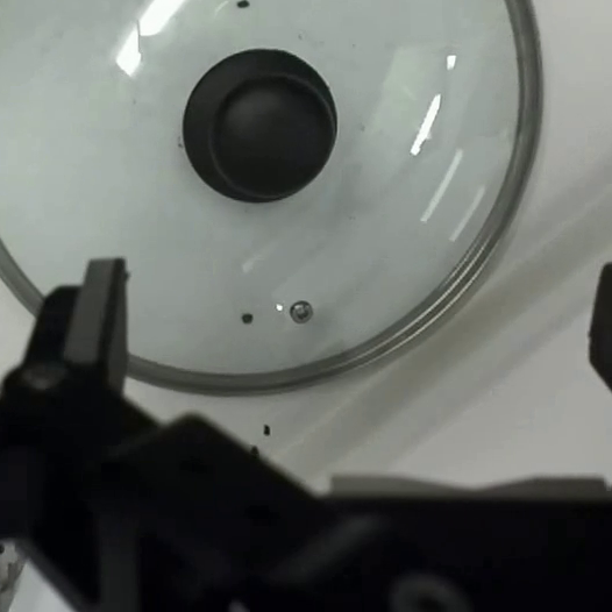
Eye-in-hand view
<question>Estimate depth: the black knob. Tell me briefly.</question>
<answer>About 311 mm from the camera.</answer>
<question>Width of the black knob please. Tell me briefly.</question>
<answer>59 mm</answer>
